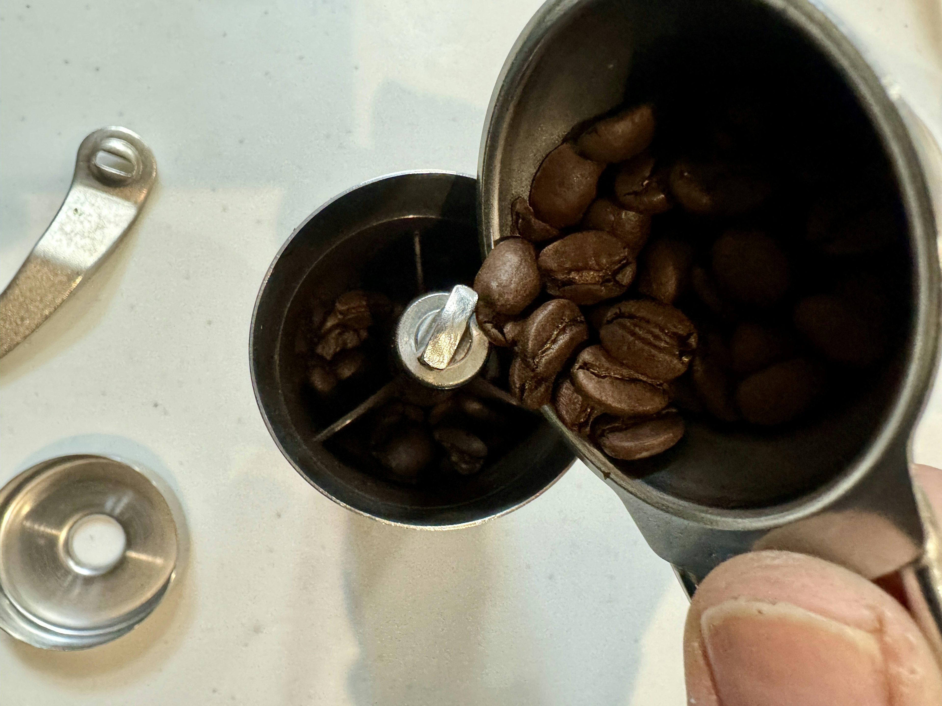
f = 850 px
<question>Length of the black grinder interior, in centimetres? A rough figure will do. Leave out the unit.</question>
<answer>5</answer>
